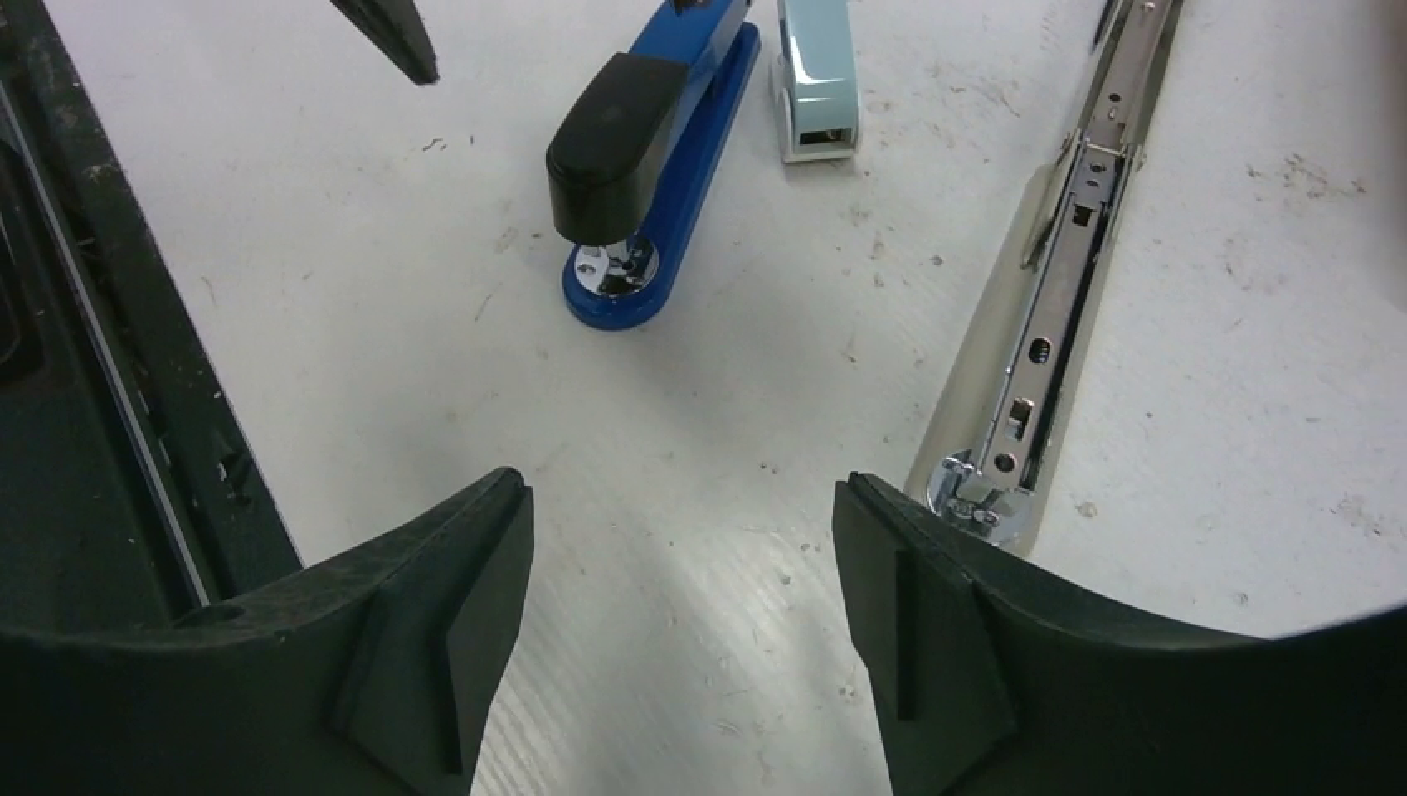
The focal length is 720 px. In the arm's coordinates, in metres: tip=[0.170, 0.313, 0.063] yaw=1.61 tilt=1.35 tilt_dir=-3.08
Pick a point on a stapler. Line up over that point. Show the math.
Stapler: at (642, 133)
Where the gripper would land: (703, 564)
Gap right in the picture ~ -0.013 m
Gap up in the picture ~ 0.107 m
Picture right, in the arm's axes = (cos(yaw), sin(yaw)) = (cos(1.61), sin(1.61)) = (-0.039, 0.999)
Picture up, in the arm's axes = (-sin(yaw), cos(yaw)) = (-0.999, -0.039)
Move = gap right * picture right + gap up * picture up = -0.013 * (-0.039, 0.999) + 0.107 * (-0.999, -0.039) = (-0.106, -0.017) m
Target = tip + move = (0.170, 0.313) + (-0.106, -0.017) = (0.064, 0.296) m
Distance to move = sqrt((-0.106)**2 + (-0.017)**2) = 0.107 m
Lined up before moving (within 0.02 m)? 0.107 >= 0.02, so no
